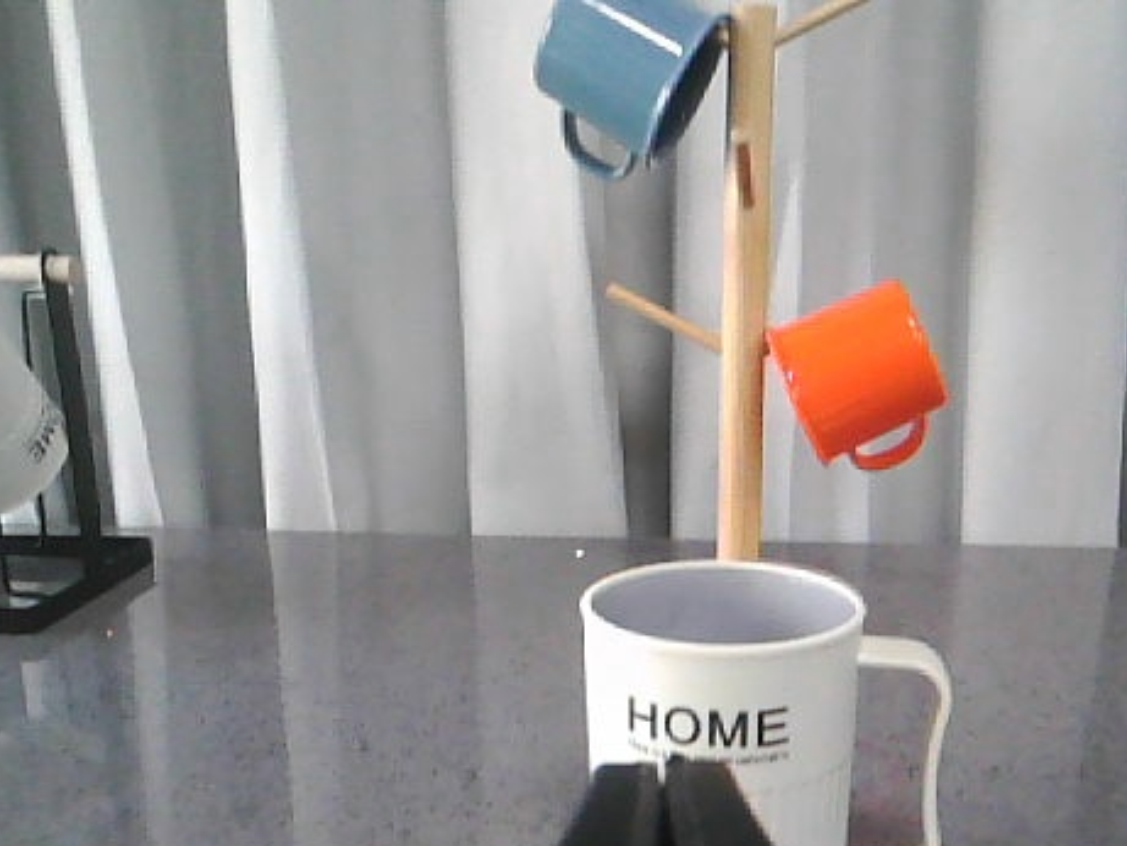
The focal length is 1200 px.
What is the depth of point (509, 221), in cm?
72.6
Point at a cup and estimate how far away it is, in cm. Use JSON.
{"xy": [624, 62], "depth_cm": 53.6}
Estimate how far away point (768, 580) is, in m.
0.384
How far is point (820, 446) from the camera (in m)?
0.570
